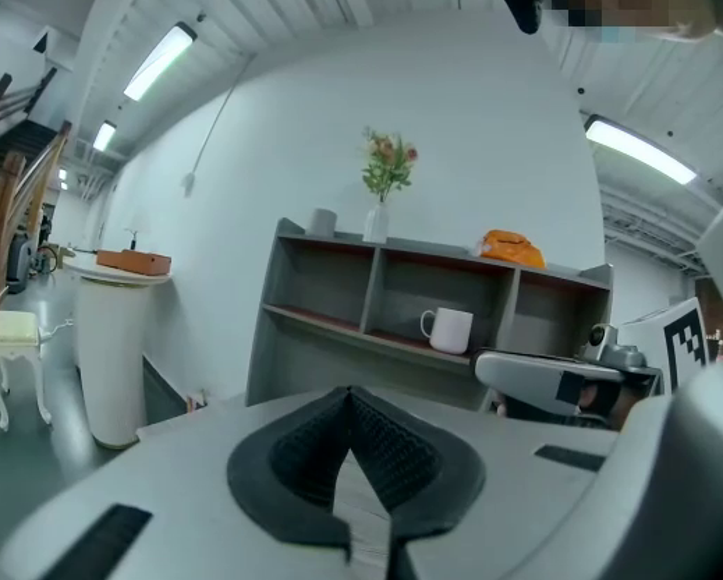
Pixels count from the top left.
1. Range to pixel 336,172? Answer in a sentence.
Along the camera's viewing axis, pixel 336,172 is 70.1 cm out.
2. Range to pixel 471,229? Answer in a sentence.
Along the camera's viewing axis, pixel 471,229 is 55.2 cm out.
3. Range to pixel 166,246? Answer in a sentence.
Along the camera's viewing axis, pixel 166,246 is 103.9 cm out.
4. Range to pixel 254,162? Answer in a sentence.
Along the camera's viewing axis, pixel 254,162 is 84.2 cm out.
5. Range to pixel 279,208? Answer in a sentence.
Along the camera's viewing axis, pixel 279,208 is 76.4 cm out.
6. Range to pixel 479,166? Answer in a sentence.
Along the camera's viewing axis, pixel 479,166 is 55.2 cm out.
